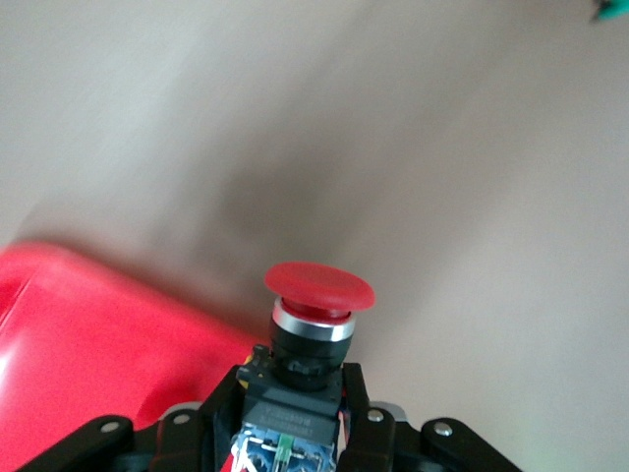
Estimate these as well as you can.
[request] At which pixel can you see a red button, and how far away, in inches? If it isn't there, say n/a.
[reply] (314, 330), 4.9 inches
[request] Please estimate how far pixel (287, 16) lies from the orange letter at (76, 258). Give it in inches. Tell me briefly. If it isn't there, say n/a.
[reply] n/a
